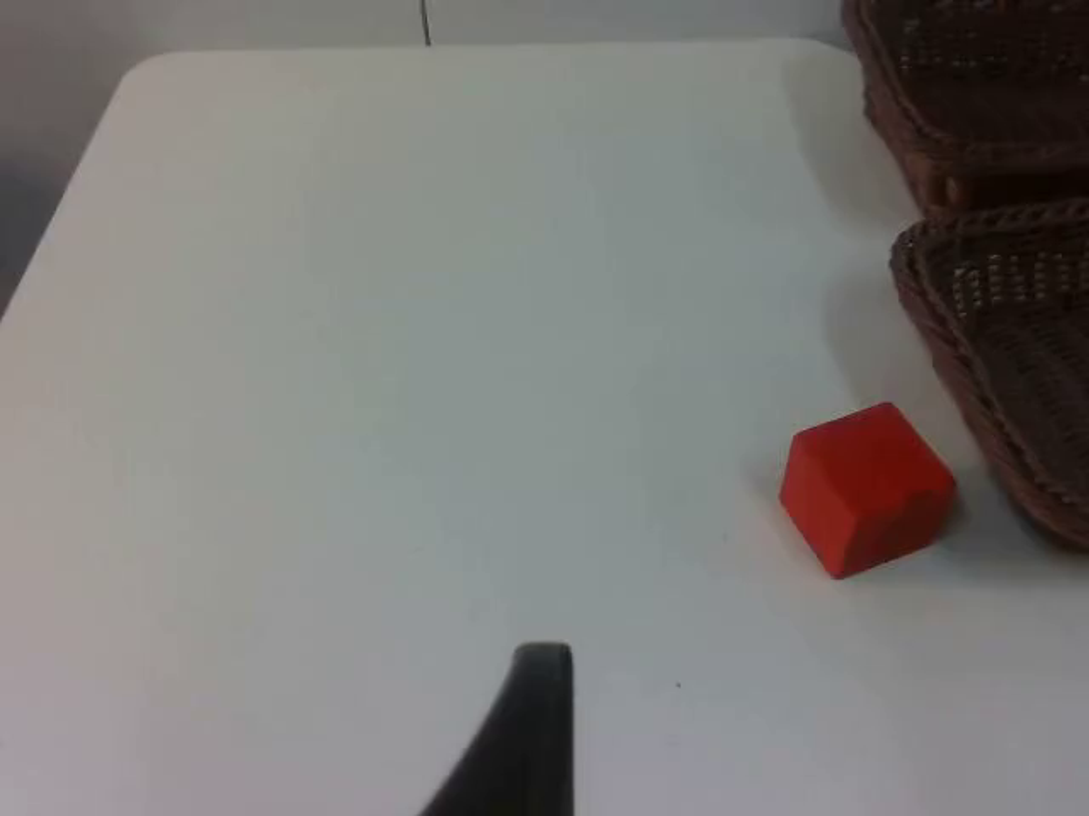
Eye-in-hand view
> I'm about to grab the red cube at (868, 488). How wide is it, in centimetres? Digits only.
7.0
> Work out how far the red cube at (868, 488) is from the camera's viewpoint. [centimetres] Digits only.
42.8
